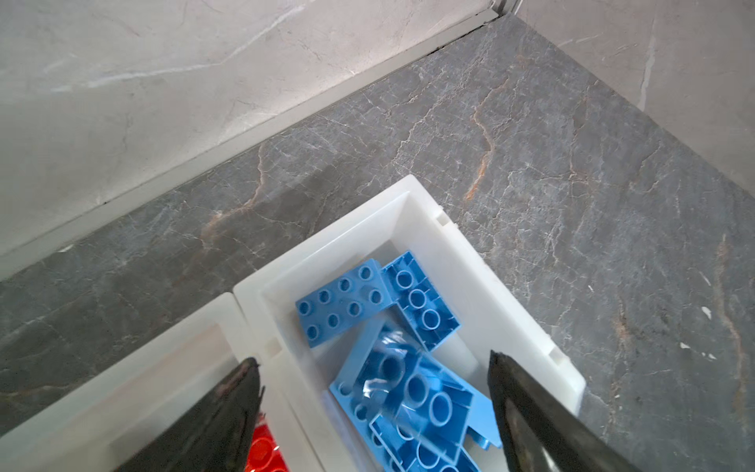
Query: How far left or right of the fingertips is the blue legos at <339, 302>? Reply in plain English.
Result: Close to 2.4 cm to the left.
Query: Can you tell how far the blue legos at <339, 302> is from the camera? Reply in plain English.
Result: Its depth is about 17.7 cm.
Query: How far is it from the fingertips to the blue container at <478, 286>? Reply in plain English.
Result: The blue container at <478, 286> is 8.5 cm away.
